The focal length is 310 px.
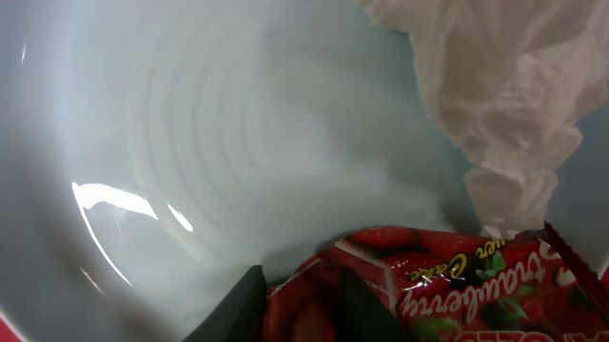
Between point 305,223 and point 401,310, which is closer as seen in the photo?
point 401,310

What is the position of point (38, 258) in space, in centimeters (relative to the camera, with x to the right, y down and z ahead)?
(-7.0, 2.3, 8.0)

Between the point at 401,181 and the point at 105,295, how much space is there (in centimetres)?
9.6

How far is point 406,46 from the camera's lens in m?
0.09

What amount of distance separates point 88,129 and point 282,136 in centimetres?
5.7

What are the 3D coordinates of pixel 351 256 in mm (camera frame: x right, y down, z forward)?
(13, 23, 85)

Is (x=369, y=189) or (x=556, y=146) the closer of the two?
(x=556, y=146)

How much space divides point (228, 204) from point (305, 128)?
0.03 meters

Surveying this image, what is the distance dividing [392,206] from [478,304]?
0.04 meters

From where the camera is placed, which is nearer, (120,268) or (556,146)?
(556,146)

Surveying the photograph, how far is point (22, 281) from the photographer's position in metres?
0.08

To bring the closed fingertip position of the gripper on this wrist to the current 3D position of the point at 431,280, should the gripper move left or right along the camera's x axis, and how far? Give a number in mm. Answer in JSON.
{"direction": "right", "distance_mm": 34}

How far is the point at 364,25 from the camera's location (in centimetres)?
8.9

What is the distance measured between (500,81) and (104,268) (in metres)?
0.12

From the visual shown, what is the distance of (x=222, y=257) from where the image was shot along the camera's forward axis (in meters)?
0.10

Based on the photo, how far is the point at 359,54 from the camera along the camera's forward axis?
0.302 feet

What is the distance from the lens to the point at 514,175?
77mm

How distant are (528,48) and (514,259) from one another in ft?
0.17

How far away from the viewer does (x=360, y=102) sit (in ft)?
0.32

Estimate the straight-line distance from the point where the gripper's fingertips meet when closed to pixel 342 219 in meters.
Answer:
0.02

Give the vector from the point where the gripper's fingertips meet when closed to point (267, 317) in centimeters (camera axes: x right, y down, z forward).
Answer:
(-0.8, 0.3, -1.7)

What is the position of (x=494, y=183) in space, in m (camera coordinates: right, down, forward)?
(0.049, 0.003, 0.079)

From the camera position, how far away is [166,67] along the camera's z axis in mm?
91

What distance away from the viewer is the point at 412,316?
77 mm
